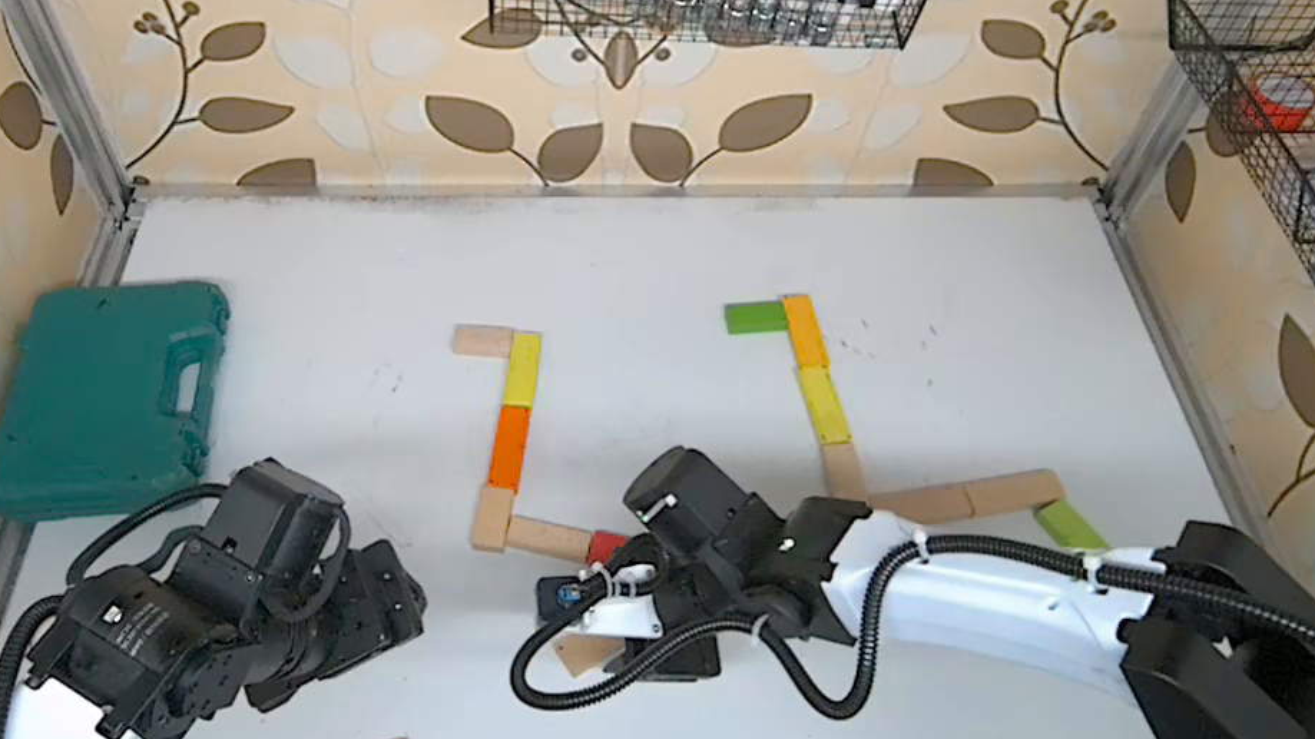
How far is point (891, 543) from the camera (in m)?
0.603
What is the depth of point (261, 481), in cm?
56.4
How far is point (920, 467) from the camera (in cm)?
99.6
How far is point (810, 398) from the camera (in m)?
1.042
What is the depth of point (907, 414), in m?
1.033
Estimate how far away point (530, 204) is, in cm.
123.0
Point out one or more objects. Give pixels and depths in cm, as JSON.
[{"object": "orange-yellow block", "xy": [802, 317], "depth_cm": 110.1}, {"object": "orange block upright", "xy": [506, 461], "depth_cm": 100.6}]
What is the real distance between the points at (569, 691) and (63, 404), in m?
0.617
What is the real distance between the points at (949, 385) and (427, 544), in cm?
53.8
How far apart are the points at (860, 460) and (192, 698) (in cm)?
68.4
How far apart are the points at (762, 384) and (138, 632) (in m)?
0.699
